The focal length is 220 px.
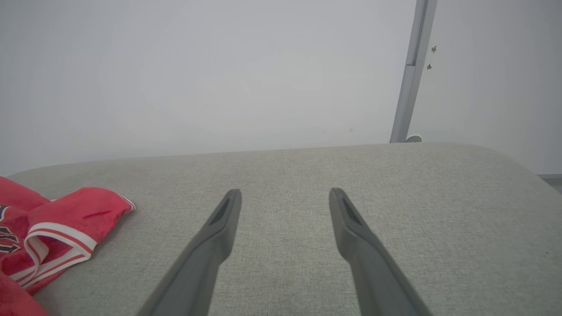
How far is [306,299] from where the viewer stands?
18.2 cm

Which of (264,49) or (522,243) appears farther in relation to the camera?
(264,49)

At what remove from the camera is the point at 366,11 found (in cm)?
42.2

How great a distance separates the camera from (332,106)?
0.534 m

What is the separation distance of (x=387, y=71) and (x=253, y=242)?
0.464 meters

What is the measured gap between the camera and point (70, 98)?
0.543 meters

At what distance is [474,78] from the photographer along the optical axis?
1.707 ft

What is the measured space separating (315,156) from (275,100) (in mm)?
218

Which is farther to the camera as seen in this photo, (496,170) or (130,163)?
(130,163)

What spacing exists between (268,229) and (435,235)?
17.4cm

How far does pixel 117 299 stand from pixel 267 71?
459 mm

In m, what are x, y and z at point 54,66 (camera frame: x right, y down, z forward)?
(-0.540, -0.220, 0.495)

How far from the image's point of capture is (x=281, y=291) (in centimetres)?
18.9

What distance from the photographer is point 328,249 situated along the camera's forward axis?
215 mm

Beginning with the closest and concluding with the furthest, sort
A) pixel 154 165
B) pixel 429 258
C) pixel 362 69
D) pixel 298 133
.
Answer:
pixel 429 258
pixel 154 165
pixel 362 69
pixel 298 133

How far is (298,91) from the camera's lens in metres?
0.516

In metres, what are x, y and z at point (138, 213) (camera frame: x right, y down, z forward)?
(-0.188, 0.075, 0.286)

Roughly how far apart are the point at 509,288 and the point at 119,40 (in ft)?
2.352

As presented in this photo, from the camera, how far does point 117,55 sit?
0.479 metres

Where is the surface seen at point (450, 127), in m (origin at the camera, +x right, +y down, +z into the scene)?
(0.473, -0.085, 0.593)

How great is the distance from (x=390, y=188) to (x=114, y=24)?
61.3cm

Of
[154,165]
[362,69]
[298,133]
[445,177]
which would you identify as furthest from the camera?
[298,133]

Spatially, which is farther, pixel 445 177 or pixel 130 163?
pixel 130 163
